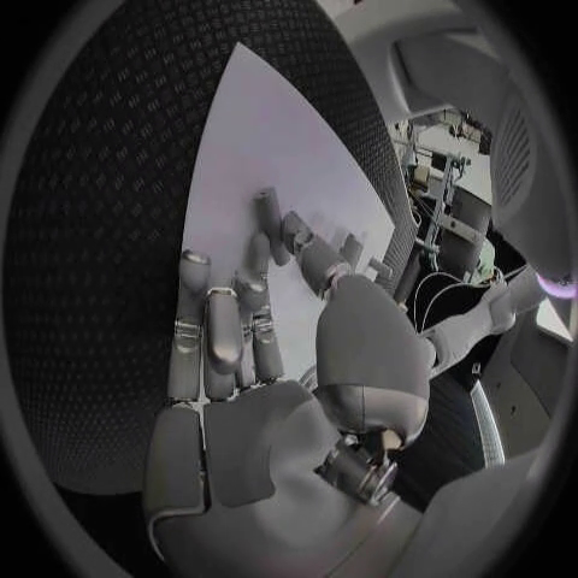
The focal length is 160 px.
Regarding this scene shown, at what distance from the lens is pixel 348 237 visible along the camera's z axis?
16.2 cm

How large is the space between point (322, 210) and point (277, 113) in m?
0.08

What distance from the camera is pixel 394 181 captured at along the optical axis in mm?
240

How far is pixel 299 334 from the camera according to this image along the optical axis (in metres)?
0.22

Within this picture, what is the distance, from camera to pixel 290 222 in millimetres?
116

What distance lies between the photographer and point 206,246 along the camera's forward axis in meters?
0.10

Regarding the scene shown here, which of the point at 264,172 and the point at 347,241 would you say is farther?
the point at 347,241

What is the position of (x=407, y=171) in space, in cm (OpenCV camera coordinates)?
(92.2, -70.0, 88.9)

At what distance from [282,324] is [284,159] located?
137mm

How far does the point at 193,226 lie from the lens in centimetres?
9.1

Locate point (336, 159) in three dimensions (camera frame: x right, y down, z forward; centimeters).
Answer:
(5.2, -10.3, 13.9)

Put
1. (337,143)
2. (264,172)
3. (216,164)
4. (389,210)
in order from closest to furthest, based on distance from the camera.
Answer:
(216,164) → (264,172) → (337,143) → (389,210)

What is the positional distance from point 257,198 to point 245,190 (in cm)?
1.0

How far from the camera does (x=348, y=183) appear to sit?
0.16 m

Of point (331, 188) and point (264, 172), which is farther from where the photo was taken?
point (331, 188)

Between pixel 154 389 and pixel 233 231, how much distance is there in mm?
141

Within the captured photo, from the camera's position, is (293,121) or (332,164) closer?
(293,121)

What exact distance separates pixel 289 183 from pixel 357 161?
103 millimetres

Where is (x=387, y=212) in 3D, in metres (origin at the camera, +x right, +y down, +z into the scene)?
(0.195, -0.115, 0.260)

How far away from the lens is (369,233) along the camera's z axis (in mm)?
233

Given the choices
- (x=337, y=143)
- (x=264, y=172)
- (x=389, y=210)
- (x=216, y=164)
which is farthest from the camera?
(x=389, y=210)

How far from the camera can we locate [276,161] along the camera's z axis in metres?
0.11

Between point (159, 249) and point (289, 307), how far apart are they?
0.447 ft
